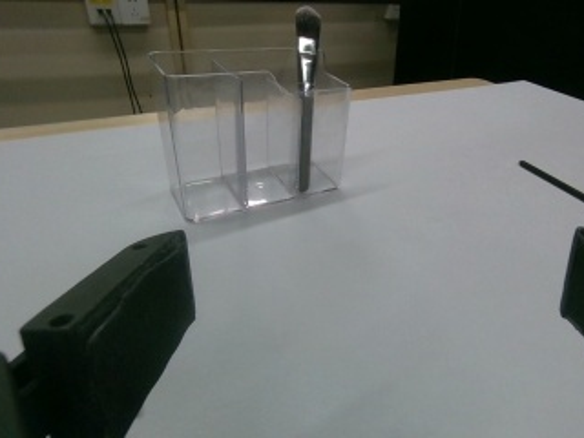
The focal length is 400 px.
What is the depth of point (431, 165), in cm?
38.7
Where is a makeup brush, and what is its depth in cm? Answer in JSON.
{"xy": [309, 46], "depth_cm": 30.6}
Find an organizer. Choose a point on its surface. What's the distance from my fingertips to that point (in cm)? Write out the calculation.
Where the fingertips would meet: at (371, 245), depth: about 11.4 cm
Organizer: at (225, 90), depth: about 23.8 cm
Forward = object depth - fingertip depth = 23.8 - 11.4 = 12.4 cm
Right of the fingertips: about -7.7 cm
Down from the fingertips: about -8.5 cm
Total distance = sqrt(forward^2 + right^2 + down^2) = sqrt(12.4^2 + (-7.7)^2 + (-8.5)^2) = 16.9 cm
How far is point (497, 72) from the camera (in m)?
1.330
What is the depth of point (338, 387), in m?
0.184
